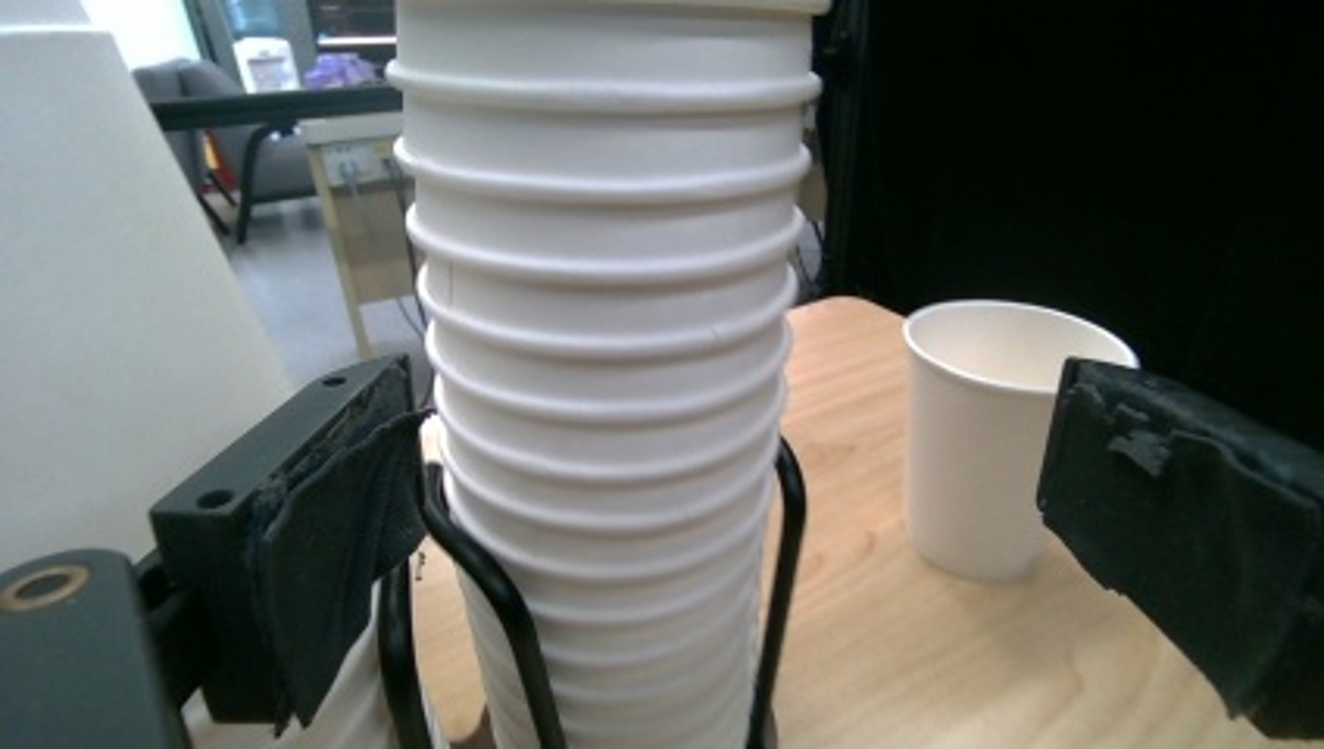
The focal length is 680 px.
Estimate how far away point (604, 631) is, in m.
0.160
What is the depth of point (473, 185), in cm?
11.7
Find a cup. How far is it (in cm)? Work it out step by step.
Pixel: (991, 351)
Endpoints: (916, 551), (1038, 306)
Apparent span = √((1038 - 916)² + (551 - 306)²) = 274 px
True span ≈ 13.0 cm
Depth = focal length · true span / apparent span = 680 · 13.0 / 274 = 32.3 cm
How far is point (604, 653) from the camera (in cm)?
16.3
